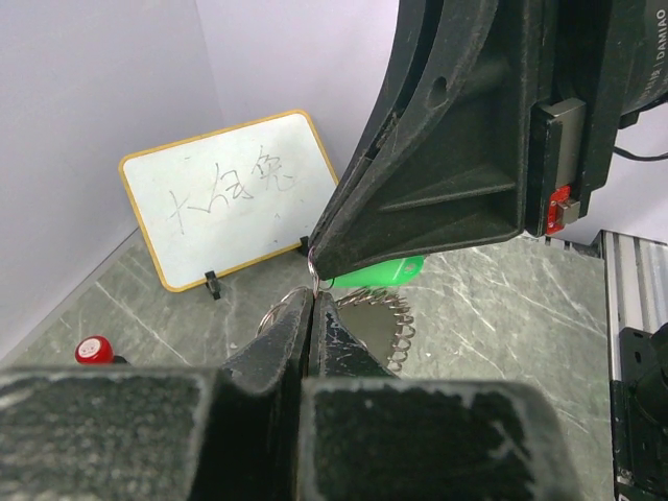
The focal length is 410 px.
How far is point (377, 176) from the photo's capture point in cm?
13.8

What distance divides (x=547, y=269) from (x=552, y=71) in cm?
56.1

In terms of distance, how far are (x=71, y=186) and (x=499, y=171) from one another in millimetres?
606

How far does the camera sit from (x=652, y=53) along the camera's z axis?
0.397 feet

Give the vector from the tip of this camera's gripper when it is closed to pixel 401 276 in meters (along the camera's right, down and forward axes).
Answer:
(0.029, -0.009, 0.034)

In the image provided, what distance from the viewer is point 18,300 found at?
1.789 feet

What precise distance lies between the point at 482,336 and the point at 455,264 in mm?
127

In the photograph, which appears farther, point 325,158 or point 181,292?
point 325,158

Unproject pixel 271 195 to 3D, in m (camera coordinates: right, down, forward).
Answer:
(-0.093, -0.088, 0.626)

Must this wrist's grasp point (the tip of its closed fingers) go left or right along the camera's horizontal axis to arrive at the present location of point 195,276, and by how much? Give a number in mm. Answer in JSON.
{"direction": "left", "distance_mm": 194}

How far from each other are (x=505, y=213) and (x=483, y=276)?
482 millimetres

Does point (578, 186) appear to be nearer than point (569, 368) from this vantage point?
Yes

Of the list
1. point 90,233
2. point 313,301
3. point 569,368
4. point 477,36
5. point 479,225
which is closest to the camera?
point 477,36

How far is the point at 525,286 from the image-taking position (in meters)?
0.589

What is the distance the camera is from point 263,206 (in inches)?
24.36

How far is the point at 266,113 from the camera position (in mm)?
760

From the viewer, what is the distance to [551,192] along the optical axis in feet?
0.452

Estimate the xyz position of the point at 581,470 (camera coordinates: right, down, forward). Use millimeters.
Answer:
(261, 227, 423)

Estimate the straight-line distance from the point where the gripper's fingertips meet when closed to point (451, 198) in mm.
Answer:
56

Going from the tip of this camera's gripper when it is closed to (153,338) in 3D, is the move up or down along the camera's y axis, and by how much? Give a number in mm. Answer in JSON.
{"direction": "down", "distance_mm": 95}

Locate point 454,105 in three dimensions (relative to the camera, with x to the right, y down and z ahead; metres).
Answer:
(0.038, -0.046, 0.128)

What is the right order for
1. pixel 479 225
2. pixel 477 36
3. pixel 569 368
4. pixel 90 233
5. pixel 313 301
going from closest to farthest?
pixel 477 36
pixel 313 301
pixel 479 225
pixel 569 368
pixel 90 233

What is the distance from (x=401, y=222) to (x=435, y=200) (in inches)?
0.64

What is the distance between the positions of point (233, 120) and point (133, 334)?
1.500 ft

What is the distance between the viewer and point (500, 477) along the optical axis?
0.030 metres

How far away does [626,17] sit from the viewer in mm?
103
